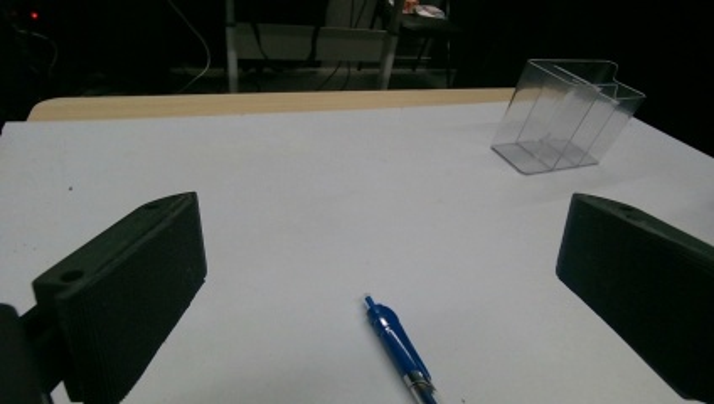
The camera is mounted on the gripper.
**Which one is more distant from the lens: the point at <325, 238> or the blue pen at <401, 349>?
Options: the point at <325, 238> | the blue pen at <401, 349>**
the point at <325, 238>

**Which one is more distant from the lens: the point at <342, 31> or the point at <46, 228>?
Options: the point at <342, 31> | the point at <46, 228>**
the point at <342, 31>

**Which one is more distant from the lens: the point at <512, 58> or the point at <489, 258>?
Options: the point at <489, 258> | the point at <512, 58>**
the point at <512, 58>

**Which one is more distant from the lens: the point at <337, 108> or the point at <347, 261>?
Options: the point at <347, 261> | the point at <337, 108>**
the point at <337, 108>

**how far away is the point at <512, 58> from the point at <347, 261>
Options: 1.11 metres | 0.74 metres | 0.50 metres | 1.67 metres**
1.11 metres

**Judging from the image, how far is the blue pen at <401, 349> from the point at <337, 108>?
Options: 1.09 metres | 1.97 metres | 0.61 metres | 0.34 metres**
0.34 metres

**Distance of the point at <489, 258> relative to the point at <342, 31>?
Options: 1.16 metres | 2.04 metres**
1.16 metres

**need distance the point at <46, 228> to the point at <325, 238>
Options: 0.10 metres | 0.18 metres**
0.18 metres

